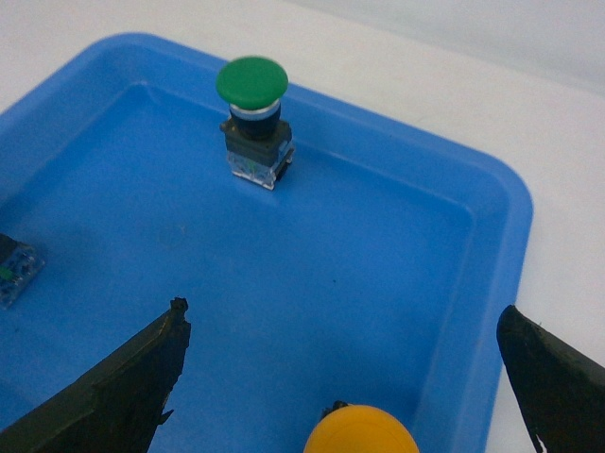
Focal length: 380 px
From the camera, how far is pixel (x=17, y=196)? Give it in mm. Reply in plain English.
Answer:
Measured from the camera, pixel (x=17, y=196) is 245 mm away.
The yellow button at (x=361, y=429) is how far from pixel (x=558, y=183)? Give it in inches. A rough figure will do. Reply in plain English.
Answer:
Going straight from pixel (x=558, y=183) to the yellow button at (x=361, y=429) covers 9 in.
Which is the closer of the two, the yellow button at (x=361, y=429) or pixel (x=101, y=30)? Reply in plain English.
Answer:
Between the yellow button at (x=361, y=429) and pixel (x=101, y=30), the one closer to the camera is the yellow button at (x=361, y=429).
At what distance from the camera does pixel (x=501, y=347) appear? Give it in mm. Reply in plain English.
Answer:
Along the camera's viewing axis, pixel (x=501, y=347) is 101 mm out.
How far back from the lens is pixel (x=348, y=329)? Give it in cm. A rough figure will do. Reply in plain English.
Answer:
Looking through the camera, pixel (x=348, y=329) is about 21 cm away.
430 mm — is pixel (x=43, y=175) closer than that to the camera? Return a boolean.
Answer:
true
